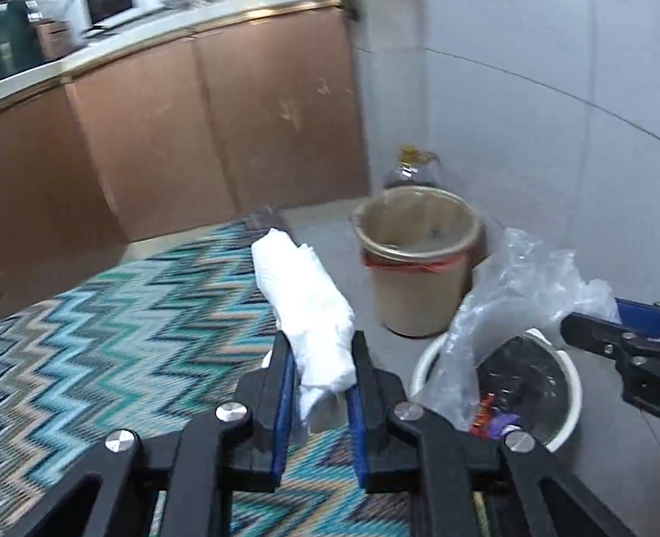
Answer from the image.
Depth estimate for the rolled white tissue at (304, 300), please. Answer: about 0.116 m
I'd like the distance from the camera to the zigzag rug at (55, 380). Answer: about 0.281 m
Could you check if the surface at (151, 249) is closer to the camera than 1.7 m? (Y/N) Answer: Y
